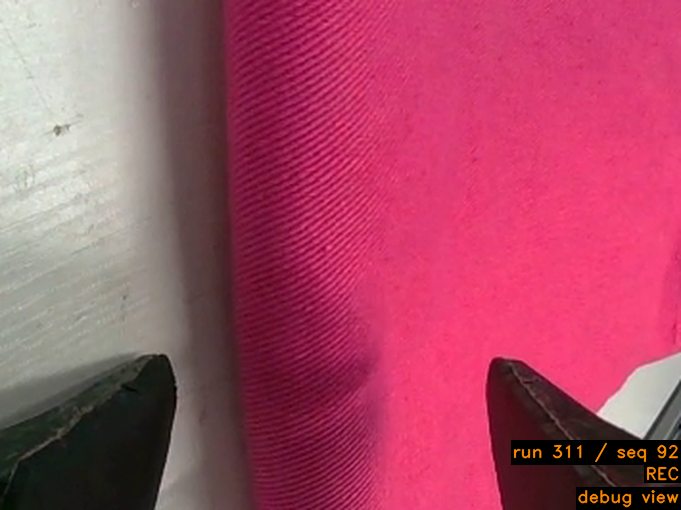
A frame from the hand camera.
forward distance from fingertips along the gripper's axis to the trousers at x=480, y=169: 3 inches.
